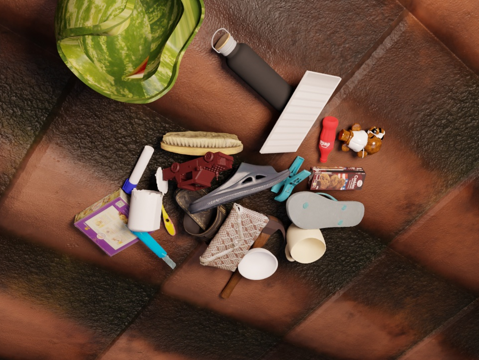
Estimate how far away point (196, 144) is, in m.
1.046
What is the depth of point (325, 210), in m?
1.206
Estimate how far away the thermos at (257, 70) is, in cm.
98.1
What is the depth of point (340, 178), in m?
1.182
